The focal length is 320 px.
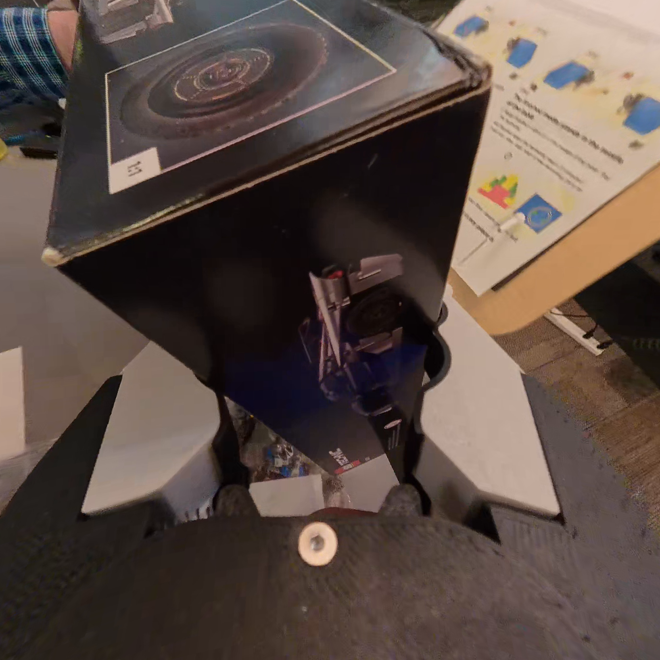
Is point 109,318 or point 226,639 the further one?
point 109,318

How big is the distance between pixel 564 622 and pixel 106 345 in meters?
0.516

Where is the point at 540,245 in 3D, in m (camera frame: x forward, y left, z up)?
(0.282, -0.181, 0.073)

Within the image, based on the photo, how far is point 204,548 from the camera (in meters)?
0.049

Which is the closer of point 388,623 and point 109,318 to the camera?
point 388,623

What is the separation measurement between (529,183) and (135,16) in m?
0.311

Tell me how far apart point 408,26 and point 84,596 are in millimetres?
106

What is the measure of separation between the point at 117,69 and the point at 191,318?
0.222ft

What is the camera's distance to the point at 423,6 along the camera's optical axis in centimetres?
377.2

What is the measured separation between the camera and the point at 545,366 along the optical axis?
130.4 centimetres

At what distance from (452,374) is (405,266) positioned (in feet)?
0.108

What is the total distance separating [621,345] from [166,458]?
1813 millimetres

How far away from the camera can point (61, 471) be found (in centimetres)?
6.3

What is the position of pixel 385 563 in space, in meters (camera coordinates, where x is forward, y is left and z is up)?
(0.049, -0.008, -0.034)

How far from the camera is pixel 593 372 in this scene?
4.285ft

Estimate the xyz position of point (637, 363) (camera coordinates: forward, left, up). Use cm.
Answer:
(134.8, -123.6, -12.9)

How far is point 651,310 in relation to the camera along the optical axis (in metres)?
1.509

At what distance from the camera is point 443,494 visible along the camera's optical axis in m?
0.070

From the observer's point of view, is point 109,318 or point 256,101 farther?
point 109,318

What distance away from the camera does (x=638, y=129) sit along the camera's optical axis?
10.00 inches

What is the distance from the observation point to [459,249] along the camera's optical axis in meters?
0.316
